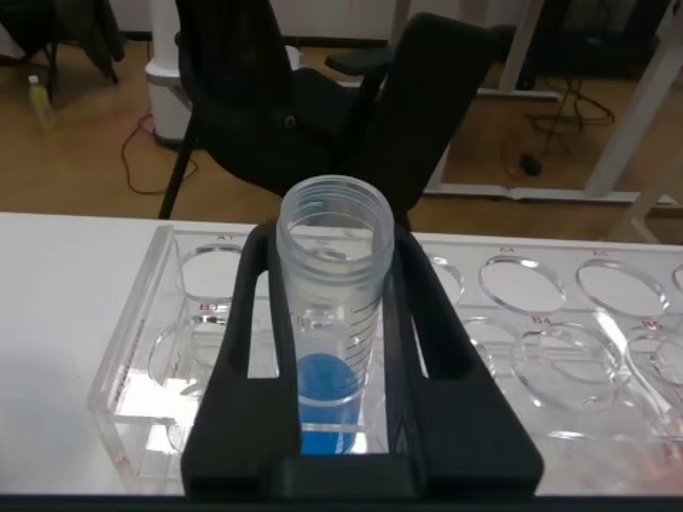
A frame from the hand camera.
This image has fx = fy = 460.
Query: Say the depth of the point at (612, 70). Measure in m. Roughly is fine. Leave out the unit.
Result: 2.9
Query: Which one is more in the foreground, the point at (643, 108) or the point at (518, 131)?
Result: point at (643, 108)
Query: Distance of the point at (12, 124) from the lens? Measure in m. Roughly is fine. Leave out the unit.
Result: 1.8
Query: Range to the point at (208, 37)? Measure in m. Roughly is fine. Leave out the unit.
Result: 0.9
Query: So how far away from us is the point at (581, 141) in this picture? Measure in m. Roughly is fine. Leave out the unit.
Result: 2.1
Query: Is the point at (22, 424) less than 0.41 m out from the lens? Yes or no?
Result: Yes.
